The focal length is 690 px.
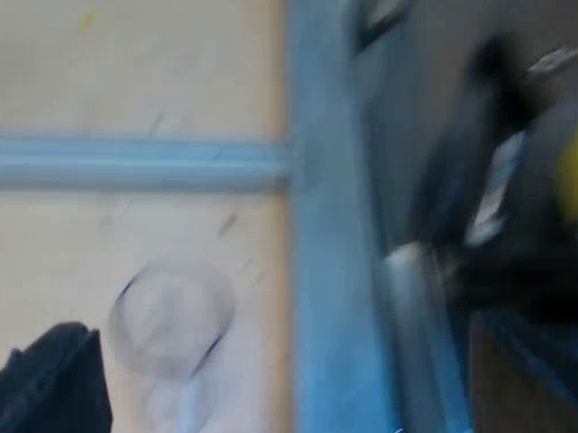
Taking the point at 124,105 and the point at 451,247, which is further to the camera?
the point at 124,105

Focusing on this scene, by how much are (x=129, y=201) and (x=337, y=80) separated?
6.55 inches

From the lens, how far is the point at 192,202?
1.578 ft

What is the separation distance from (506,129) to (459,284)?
0.105 meters

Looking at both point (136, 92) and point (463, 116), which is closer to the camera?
point (463, 116)

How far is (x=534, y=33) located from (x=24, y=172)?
1.086 ft

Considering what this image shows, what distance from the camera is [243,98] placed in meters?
0.537

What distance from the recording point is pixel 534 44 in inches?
10.74

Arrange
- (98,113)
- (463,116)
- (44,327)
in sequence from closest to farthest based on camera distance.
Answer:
(463,116), (44,327), (98,113)

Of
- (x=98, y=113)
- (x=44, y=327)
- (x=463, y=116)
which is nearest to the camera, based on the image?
(x=463, y=116)

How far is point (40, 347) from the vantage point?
103mm

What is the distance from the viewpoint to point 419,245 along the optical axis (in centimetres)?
41.7

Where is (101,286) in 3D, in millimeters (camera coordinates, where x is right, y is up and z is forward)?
(-119, -44, 440)

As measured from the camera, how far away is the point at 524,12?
28.3cm

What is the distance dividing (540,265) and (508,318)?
1.073 feet

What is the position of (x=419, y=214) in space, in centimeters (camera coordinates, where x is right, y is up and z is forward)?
(7.5, 0.1, 40.0)

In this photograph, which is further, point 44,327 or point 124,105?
point 124,105

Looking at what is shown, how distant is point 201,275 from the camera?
0.452 meters

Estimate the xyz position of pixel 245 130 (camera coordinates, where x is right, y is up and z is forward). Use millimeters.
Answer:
(-30, 60, 483)

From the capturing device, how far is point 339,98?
0.477m

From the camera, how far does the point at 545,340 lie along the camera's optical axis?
103 mm

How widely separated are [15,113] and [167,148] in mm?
124

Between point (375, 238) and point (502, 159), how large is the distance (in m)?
0.095
